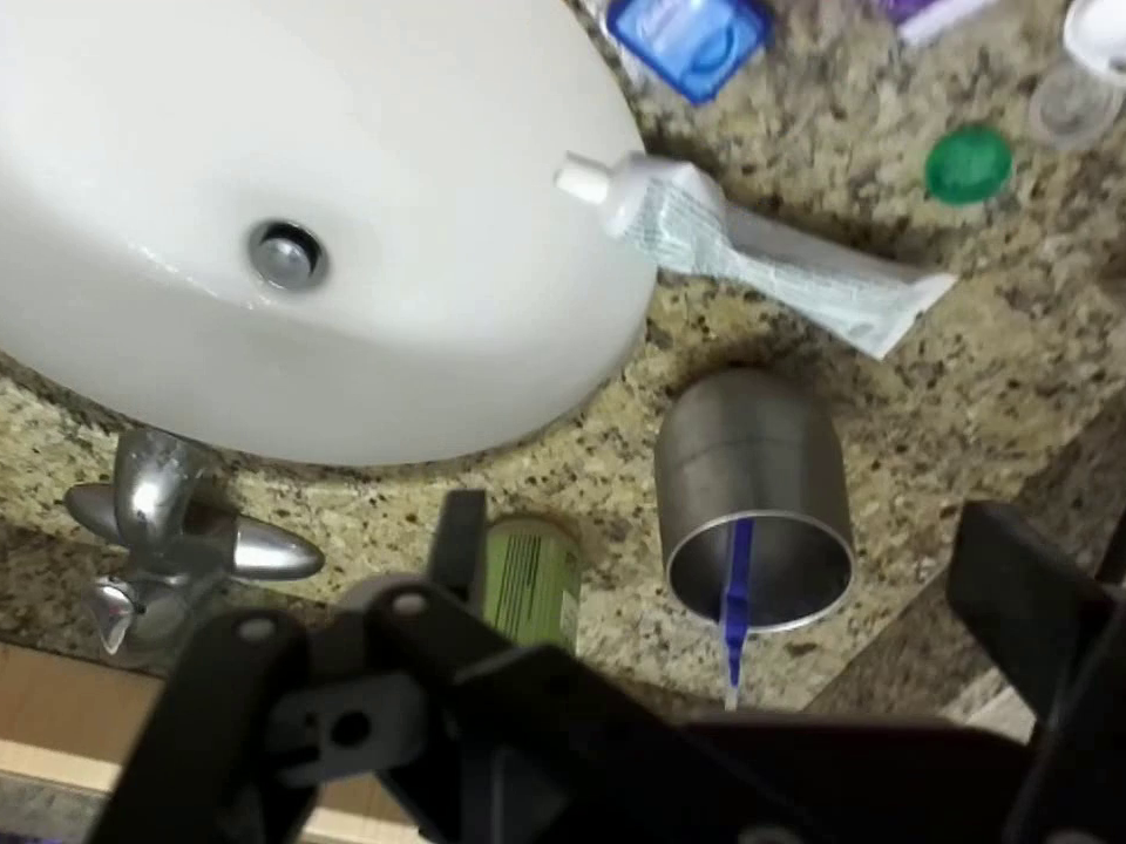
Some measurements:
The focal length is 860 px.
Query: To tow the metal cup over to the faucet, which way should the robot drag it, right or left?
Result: Left.
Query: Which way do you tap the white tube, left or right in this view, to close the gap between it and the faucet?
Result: Left.
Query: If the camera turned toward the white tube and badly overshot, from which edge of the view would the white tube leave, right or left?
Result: Left.
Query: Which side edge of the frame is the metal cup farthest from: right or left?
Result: Left.
